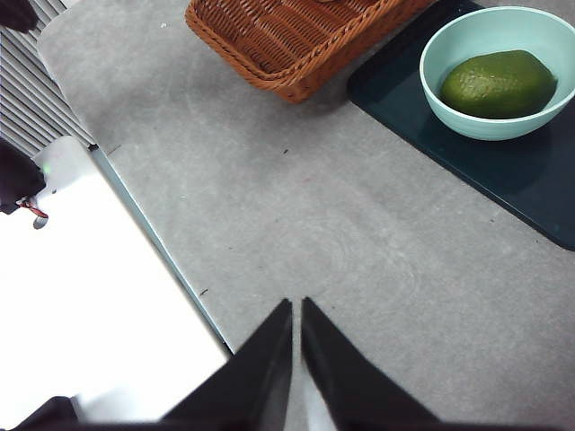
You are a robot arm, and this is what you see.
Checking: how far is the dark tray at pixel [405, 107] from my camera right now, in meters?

0.387 m

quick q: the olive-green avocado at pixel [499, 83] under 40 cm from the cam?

yes

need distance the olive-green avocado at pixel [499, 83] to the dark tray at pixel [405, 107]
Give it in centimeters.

8.8 cm

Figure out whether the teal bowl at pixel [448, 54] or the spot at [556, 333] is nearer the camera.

the spot at [556, 333]

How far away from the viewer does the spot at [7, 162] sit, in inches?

16.7 in

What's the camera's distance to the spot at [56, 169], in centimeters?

47.9 cm

